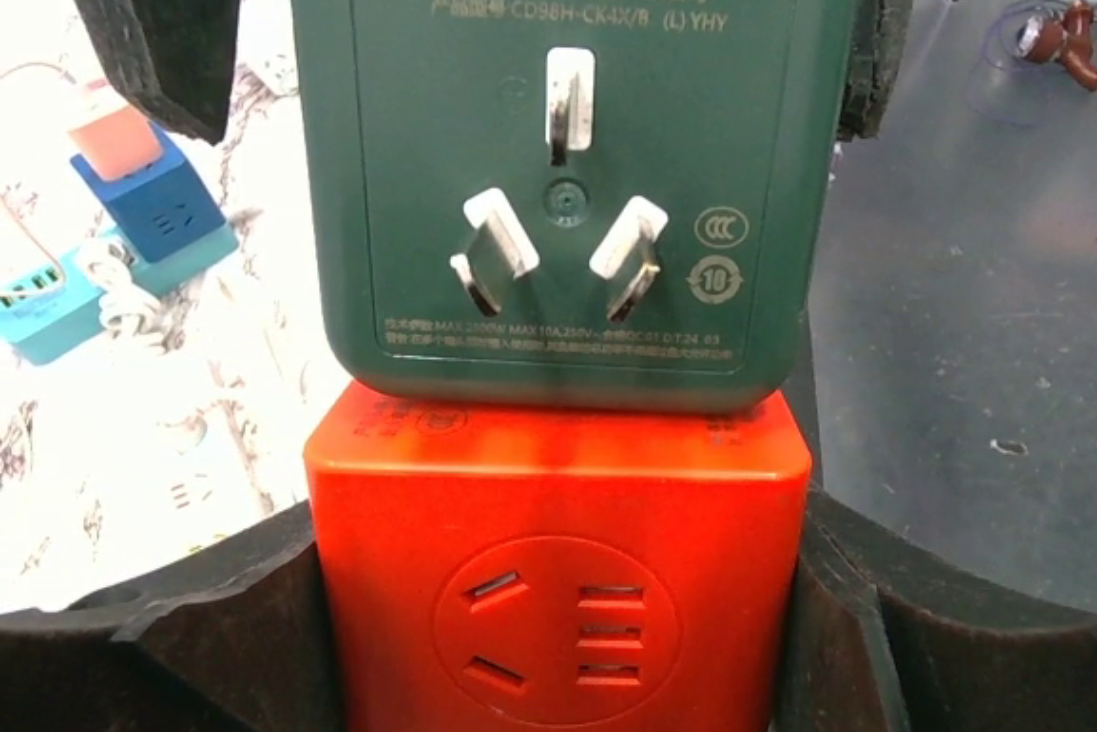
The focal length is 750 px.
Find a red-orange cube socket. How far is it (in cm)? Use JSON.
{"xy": [567, 516], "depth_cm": 8.4}
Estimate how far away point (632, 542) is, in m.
0.088
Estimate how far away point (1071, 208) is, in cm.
63.1
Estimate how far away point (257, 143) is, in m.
0.618
